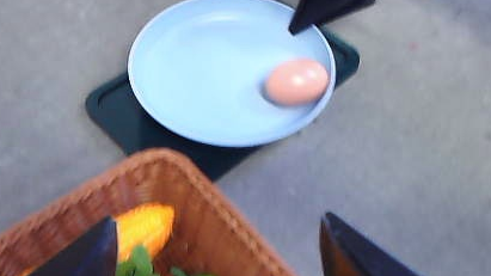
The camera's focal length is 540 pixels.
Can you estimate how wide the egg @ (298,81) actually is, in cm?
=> about 6.5 cm
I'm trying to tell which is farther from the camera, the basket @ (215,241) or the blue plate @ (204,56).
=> the blue plate
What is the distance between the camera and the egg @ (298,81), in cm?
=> about 54.3 cm
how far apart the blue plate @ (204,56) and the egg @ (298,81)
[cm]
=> about 11.9 cm
